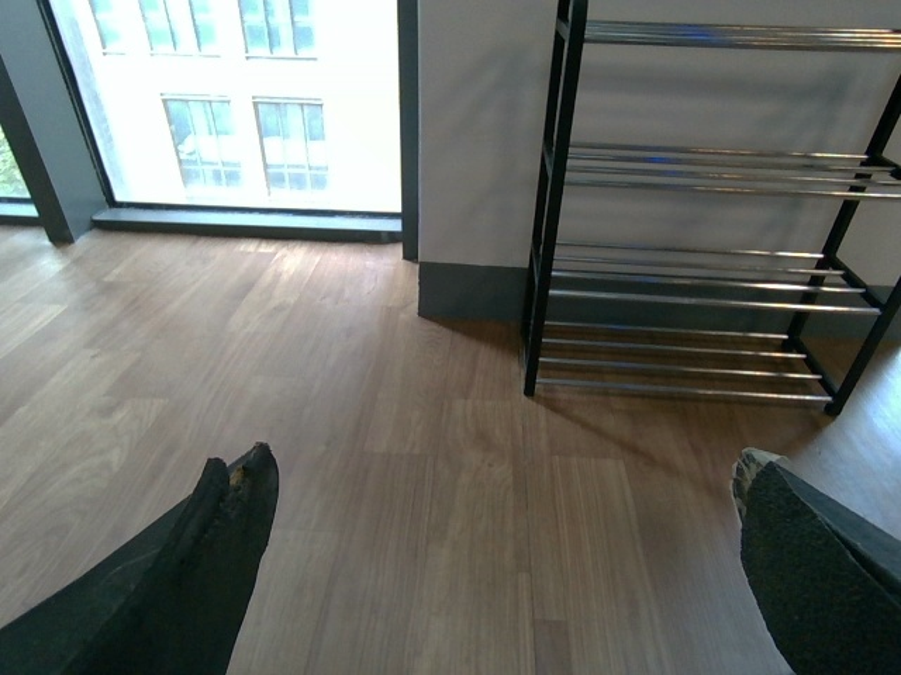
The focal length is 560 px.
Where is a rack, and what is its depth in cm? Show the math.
Location: (790, 284)
Edge pixels: (537, 196), (850, 226)
Apparent span = √((850 − 537)² + (226 − 196)²) = 314 px
True span ≈ 52.2 cm
Depth = focal length × true span ÷ apparent span = 560 × 52.2 ÷ 314 = 93.1 cm
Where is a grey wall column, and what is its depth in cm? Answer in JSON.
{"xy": [45, 134], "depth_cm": 131.9}
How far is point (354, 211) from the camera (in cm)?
154.8
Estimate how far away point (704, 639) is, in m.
0.570
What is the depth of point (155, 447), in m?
0.780
